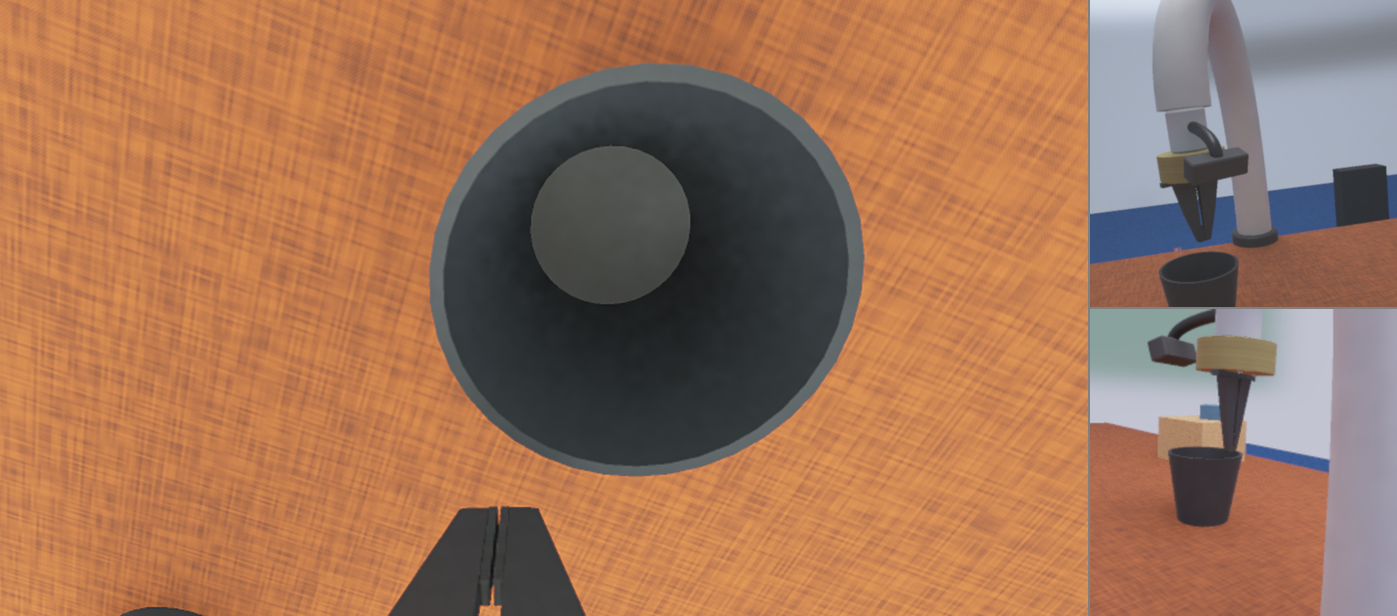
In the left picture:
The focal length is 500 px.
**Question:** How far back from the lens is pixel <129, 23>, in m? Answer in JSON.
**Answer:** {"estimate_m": 0.167}

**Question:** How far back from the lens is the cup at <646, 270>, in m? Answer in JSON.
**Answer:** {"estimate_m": 0.184}

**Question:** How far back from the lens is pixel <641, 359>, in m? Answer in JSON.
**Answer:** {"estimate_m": 0.156}

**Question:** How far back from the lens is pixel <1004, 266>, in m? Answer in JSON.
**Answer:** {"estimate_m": 0.182}

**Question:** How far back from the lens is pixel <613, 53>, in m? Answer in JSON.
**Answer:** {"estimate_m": 0.164}

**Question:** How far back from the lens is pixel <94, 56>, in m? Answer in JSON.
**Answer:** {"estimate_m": 0.171}

